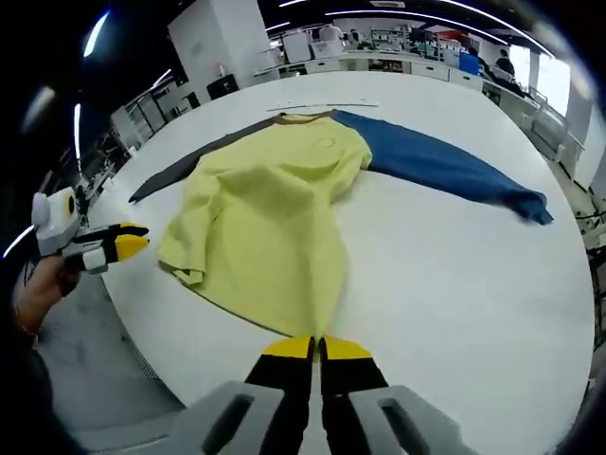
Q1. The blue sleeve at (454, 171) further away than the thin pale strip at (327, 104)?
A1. No

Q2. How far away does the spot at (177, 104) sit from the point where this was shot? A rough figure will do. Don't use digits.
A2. Three hundred eighty-one centimetres

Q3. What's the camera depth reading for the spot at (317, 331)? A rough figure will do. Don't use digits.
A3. Twelve centimetres

